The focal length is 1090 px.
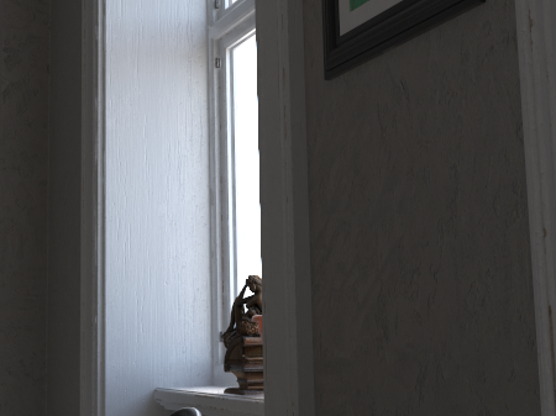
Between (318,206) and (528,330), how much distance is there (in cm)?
69

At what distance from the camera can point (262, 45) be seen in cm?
232

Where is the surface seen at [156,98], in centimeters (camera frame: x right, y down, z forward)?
(-41, -37, 370)

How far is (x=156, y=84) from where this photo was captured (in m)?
3.71

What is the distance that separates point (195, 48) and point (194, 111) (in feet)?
0.74

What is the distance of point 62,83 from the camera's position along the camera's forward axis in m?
4.27

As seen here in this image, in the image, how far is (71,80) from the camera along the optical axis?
163 inches

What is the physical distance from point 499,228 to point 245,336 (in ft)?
5.01

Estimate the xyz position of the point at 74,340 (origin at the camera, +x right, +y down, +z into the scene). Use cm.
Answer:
(-73, 47, 394)

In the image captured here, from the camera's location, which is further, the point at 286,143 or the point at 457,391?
the point at 286,143

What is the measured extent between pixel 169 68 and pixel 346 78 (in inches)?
71.1

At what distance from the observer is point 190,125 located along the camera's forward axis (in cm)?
375

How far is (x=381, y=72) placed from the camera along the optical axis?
190 cm

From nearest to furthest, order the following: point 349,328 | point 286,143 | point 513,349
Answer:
1. point 513,349
2. point 349,328
3. point 286,143

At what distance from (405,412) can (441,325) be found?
0.18 meters

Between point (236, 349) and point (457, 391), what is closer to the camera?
point (457, 391)

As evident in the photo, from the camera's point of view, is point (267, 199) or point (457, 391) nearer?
point (457, 391)

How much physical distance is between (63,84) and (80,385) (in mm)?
1231

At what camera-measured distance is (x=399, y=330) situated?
5.98ft

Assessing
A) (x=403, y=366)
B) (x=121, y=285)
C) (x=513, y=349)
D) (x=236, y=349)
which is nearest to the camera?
(x=513, y=349)

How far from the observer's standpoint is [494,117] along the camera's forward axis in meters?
1.58

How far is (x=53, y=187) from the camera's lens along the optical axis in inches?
172

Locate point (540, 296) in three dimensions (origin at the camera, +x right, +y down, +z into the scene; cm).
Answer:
(34, 11, 143)
